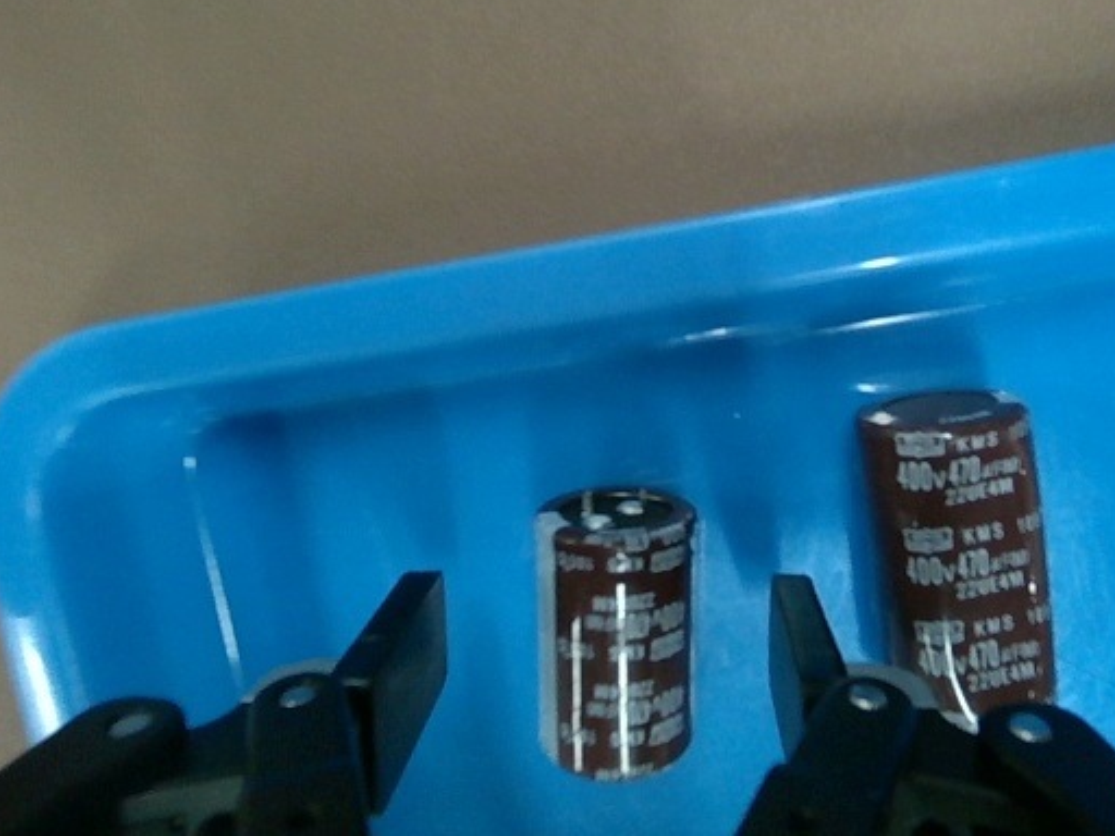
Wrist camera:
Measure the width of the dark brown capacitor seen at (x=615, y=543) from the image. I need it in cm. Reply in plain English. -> Around 2.6 cm, I'd say.
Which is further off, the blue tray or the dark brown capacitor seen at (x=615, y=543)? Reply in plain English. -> Looks like the blue tray.
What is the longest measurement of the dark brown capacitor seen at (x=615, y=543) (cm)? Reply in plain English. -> It's about 5.1 cm long.
